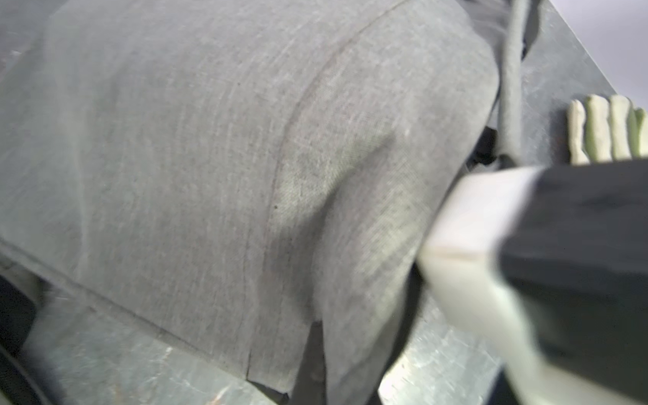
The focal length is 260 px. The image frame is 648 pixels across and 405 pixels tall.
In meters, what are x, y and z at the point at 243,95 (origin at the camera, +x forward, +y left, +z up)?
(0.100, 0.032, 0.040)

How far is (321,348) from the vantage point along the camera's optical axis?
78mm

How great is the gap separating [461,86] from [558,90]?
32.8cm

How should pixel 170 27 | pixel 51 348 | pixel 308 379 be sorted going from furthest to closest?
pixel 51 348, pixel 170 27, pixel 308 379

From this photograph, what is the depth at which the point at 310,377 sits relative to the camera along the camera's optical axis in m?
0.070

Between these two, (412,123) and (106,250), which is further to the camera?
(106,250)

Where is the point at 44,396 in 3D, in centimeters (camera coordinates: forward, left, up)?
(17.7, 18.7, -12.1)

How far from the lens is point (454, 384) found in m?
0.230

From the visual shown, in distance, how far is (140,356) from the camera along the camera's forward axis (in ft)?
0.634

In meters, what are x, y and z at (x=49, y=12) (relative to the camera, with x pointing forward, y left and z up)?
(0.212, 0.233, 0.152)

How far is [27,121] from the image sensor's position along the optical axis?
0.535 feet

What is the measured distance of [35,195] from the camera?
157 millimetres

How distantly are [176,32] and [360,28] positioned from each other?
89 mm

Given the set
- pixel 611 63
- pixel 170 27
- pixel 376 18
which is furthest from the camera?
pixel 611 63

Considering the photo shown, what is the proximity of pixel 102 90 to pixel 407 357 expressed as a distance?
0.903ft

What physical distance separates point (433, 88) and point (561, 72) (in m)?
0.353

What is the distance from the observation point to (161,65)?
0.116m

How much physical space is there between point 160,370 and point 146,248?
0.386 feet

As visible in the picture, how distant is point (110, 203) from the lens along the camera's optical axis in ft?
0.451

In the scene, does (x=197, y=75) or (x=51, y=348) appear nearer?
(x=197, y=75)

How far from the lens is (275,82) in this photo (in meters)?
0.096

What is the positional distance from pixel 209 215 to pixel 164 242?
3.2 cm
